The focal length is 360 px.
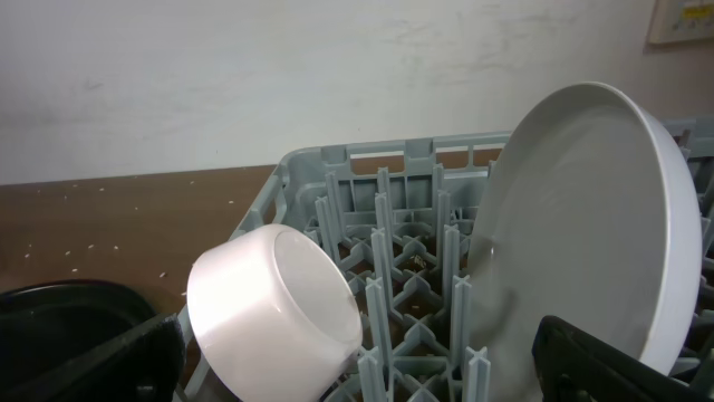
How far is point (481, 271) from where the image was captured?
295mm

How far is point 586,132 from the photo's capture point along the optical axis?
0.634 feet

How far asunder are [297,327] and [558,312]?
14.2 cm

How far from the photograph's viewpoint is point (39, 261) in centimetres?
47.8

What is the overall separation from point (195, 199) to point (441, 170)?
398 mm

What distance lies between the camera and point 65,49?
1.987ft

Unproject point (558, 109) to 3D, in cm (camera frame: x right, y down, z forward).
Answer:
(12.0, -5.3, 21.0)

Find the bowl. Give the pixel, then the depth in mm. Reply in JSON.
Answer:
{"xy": [273, 307], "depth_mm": 190}

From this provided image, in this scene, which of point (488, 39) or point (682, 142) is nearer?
point (682, 142)

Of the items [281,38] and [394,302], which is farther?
[281,38]

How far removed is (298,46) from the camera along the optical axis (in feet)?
1.85

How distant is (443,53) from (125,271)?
1.731 feet

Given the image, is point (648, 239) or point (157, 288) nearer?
point (648, 239)

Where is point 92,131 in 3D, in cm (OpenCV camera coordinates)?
(-49.3, -13.0, 67.6)

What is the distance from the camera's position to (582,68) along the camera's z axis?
53.6 cm

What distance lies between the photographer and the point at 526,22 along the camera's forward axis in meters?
0.52

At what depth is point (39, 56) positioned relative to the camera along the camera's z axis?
24.24 inches

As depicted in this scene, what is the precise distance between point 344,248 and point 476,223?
0.527 feet
